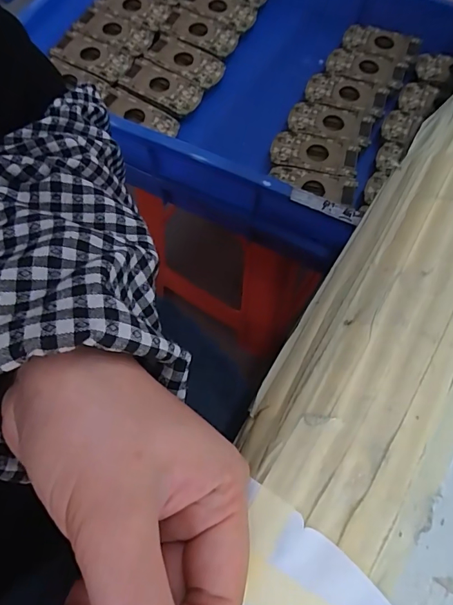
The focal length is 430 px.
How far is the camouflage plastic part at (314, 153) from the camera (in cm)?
48.4
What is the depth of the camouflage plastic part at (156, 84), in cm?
51.6
